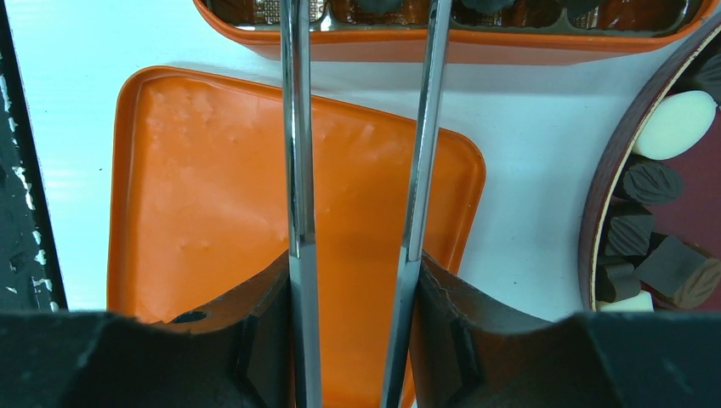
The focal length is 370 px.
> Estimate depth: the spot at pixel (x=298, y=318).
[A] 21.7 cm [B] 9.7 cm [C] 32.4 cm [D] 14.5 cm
[B]
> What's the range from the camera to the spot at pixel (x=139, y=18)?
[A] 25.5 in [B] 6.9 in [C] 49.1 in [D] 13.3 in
[B]
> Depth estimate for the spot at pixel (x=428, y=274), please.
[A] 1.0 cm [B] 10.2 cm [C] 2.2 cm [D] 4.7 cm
[B]
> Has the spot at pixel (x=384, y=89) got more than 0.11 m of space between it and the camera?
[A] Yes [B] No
[A]
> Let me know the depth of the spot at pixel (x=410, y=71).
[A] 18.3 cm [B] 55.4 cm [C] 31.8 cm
[A]
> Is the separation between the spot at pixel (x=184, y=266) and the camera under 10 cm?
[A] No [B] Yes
[A]
